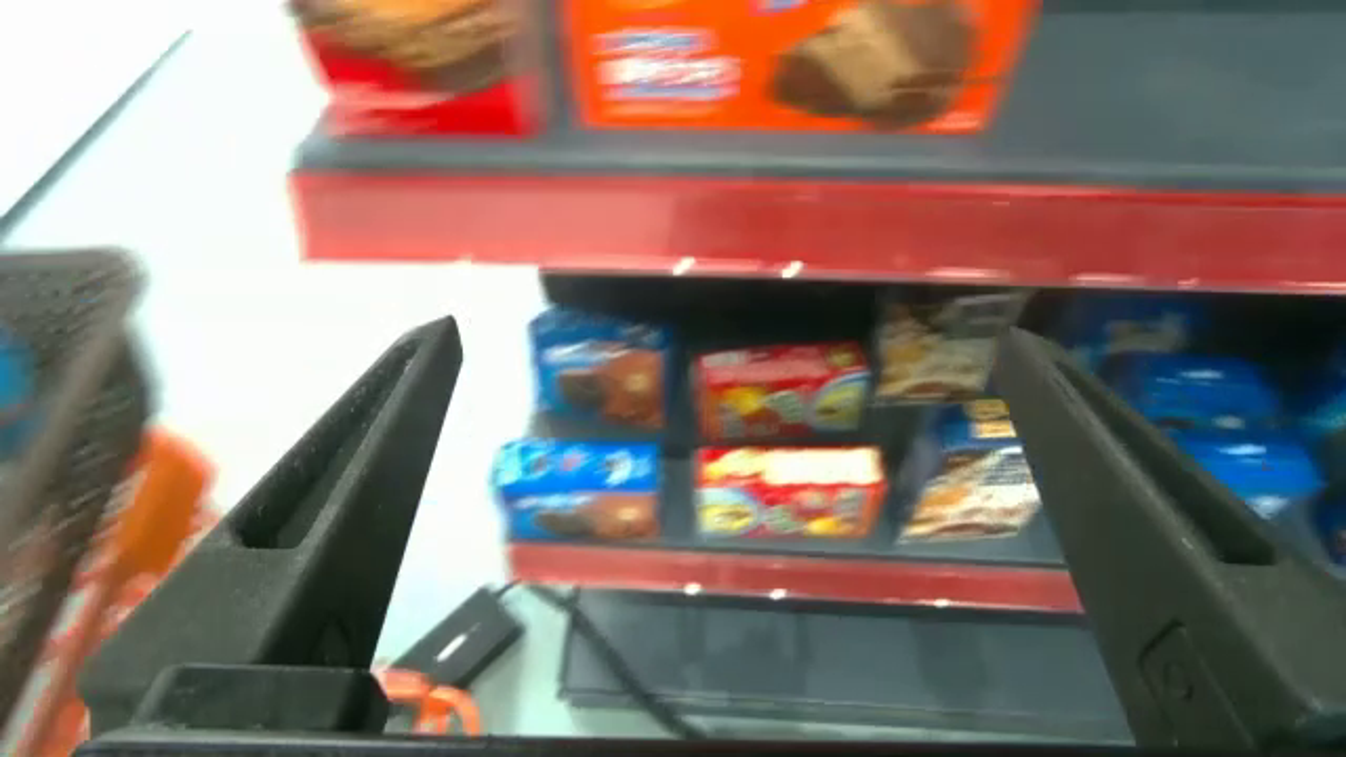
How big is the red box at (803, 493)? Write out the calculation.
Real size ≈ 14.8 cm
Edges: (697, 493), (884, 493)
Size in the image = 884 - 697 = 187 px
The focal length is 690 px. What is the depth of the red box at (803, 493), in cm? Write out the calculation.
Depth = focal length * real size / size in the image = 690 * 14.8 / 187 = 54.6 cm
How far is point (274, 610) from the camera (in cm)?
7.0
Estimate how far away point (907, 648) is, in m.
0.89
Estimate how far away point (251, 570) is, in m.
0.07
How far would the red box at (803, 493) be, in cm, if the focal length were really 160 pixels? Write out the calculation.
Depth = focal length * real size / size in the image = 160 * 14.8 / 187 = 12.7 cm
